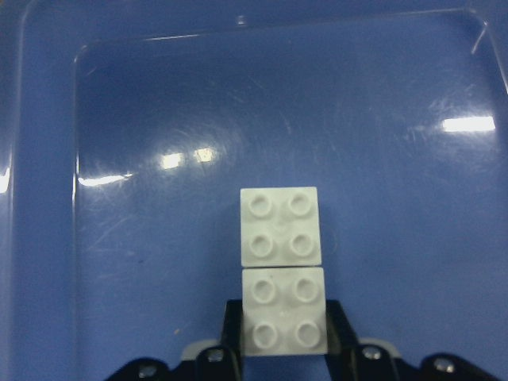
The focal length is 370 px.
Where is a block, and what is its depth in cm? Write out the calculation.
Location: (279, 217)
Edges: (279, 188), (281, 266)
Span in the image = sqrt((281 - 279)**2 + (266 - 188)**2) = 78 px
True span ~ 3.1 cm
Depth = focal length * true span / span in the image = 370 * 3.1 / 78 = 14.7 cm
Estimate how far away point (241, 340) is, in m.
0.129
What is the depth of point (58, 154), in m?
0.172
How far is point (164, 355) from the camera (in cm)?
15.4
